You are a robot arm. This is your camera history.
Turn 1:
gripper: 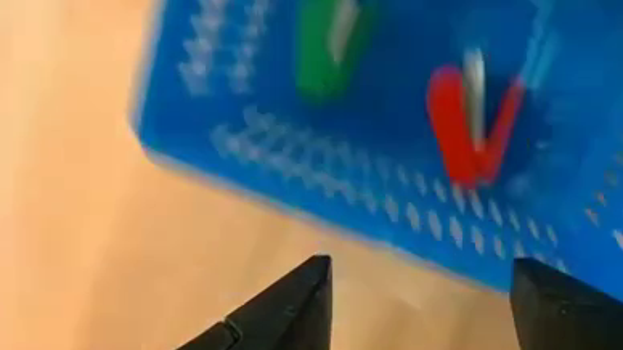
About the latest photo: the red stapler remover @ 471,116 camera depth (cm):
17.0
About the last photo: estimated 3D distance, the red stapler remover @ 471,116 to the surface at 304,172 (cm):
5.9
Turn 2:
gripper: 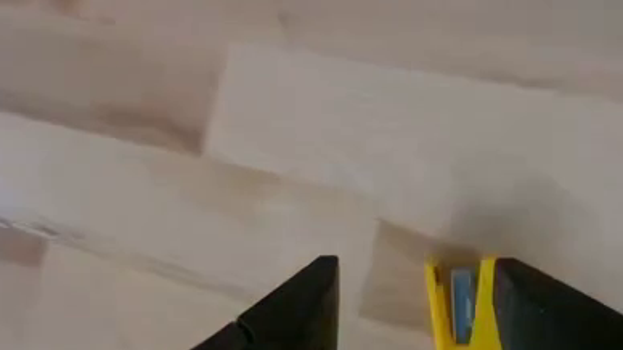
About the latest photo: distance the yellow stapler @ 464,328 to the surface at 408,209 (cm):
4.3
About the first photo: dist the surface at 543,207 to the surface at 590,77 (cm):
4.9
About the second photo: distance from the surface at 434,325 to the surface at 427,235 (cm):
3.0
